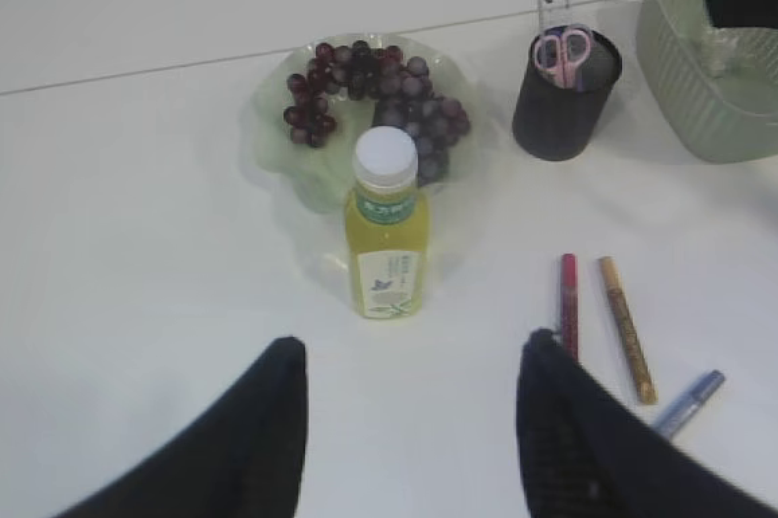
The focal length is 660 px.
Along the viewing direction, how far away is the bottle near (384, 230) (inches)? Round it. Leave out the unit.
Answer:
17
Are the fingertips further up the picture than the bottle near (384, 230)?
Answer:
no
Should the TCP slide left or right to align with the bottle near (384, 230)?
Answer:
left
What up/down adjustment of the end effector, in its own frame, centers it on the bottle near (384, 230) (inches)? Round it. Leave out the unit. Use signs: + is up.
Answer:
-4
